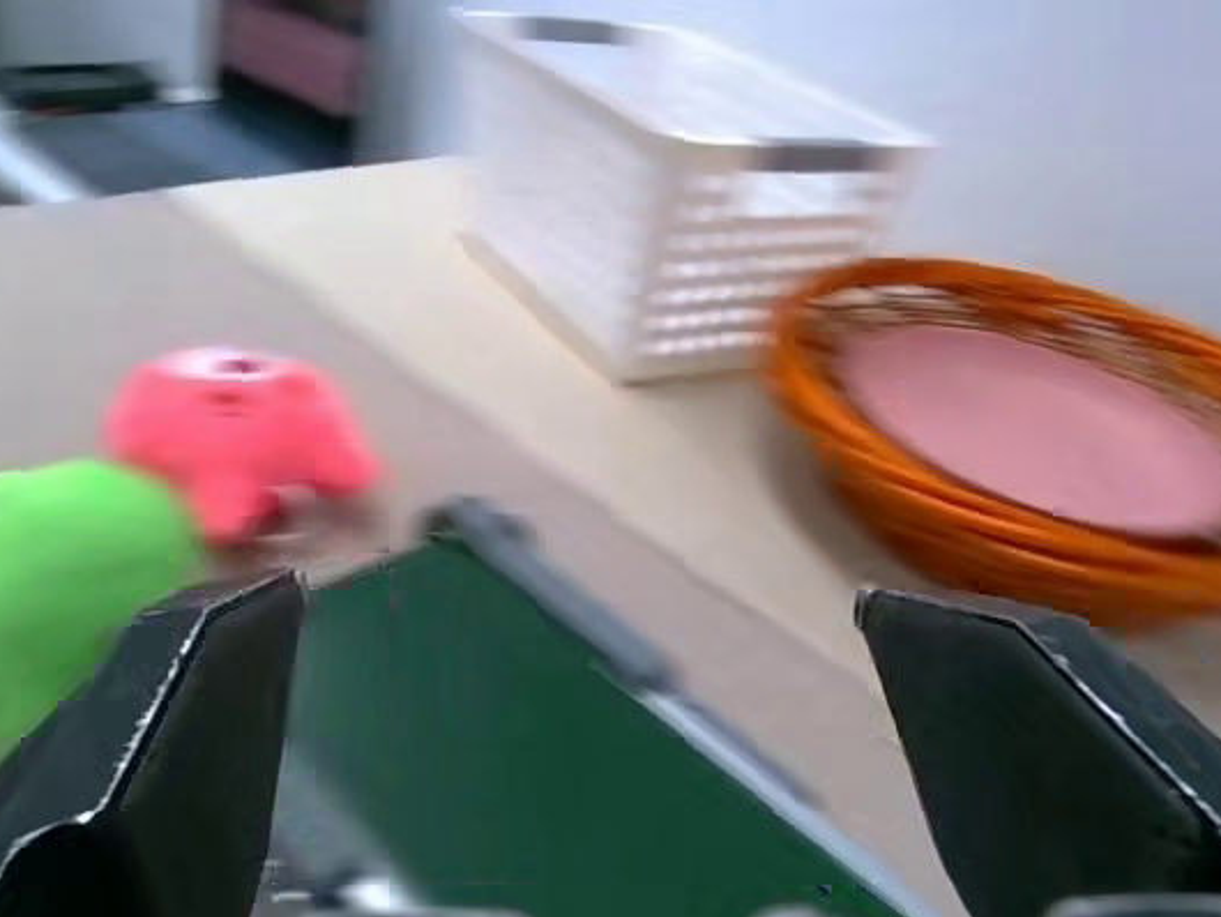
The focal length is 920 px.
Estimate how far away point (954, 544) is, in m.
0.334
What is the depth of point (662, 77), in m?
0.574
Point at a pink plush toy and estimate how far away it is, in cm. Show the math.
Pixel: (243, 427)
Edges: (200, 351), (273, 528)
Size in pixels = sqrt((273 - 200)**2 + (528 - 351)**2) = 191 px
Real size ~ 7.3 cm
Depth = focal length * real size / size in pixels = 920 * 7.3 / 191 = 35.2 cm
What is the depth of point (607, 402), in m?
0.478
